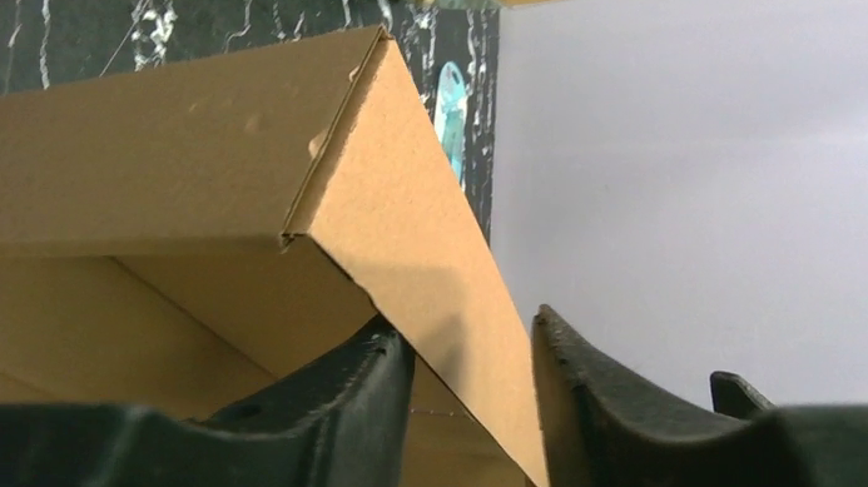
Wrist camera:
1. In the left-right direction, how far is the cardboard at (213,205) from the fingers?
Left by 2.0 inches
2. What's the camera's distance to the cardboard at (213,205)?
4.3 inches
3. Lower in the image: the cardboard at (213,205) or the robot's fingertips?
The robot's fingertips
